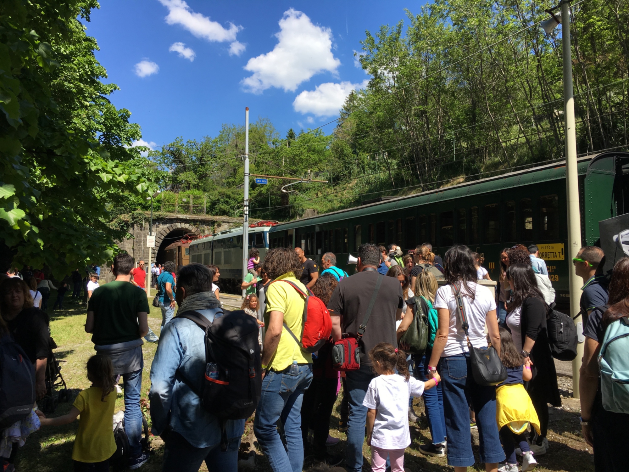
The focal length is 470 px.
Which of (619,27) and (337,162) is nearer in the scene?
(619,27)

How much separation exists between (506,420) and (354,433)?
132 cm

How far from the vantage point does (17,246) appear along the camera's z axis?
4203 millimetres

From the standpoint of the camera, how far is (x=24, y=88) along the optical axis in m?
3.75

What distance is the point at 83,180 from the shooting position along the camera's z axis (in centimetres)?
452

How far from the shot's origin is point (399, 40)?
105 feet

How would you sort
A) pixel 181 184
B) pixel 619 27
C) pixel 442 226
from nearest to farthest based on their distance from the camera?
pixel 442 226 < pixel 619 27 < pixel 181 184

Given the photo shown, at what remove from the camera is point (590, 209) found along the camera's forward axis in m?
10.2

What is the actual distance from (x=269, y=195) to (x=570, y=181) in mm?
51515

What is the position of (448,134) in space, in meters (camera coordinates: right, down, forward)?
(10.00, -7.60, 34.88)

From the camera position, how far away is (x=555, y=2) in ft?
65.2

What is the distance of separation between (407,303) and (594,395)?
2.17 meters

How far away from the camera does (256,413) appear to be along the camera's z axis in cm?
358

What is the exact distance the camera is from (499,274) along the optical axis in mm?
11953

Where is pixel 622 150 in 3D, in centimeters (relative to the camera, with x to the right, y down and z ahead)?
(1408, -392, 2134)

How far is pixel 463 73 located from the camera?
30.8 meters

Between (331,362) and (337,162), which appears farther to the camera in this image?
(337,162)

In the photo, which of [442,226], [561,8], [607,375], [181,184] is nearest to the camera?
[607,375]

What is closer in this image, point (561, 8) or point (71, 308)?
point (561, 8)

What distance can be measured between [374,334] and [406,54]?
103 ft

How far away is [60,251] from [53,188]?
0.75m

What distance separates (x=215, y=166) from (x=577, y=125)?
55.4 metres

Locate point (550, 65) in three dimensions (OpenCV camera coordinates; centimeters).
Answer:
(1192, -857, 2353)
